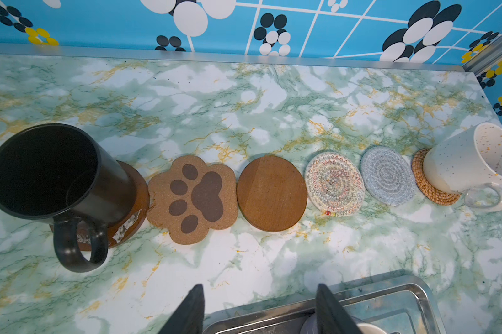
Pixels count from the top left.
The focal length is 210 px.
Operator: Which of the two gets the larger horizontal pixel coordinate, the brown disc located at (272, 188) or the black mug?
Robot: the brown disc
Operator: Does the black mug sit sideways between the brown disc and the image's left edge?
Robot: yes
